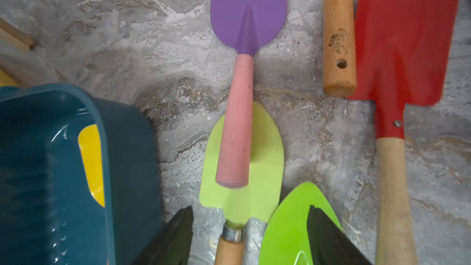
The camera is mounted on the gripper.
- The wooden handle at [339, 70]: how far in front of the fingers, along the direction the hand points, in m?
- 0.063m or so.
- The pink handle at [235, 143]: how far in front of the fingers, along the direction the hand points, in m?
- 0.053m or so.
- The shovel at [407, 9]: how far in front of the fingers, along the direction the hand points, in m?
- 0.095m or so.
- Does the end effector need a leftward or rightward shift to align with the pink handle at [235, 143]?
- The pink handle at [235, 143]? left.
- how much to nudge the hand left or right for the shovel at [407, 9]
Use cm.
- I'd say 11.7cm to the right.
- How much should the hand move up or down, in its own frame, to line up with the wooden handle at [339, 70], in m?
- Move 0.056m up.
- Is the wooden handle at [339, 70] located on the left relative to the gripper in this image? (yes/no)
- no
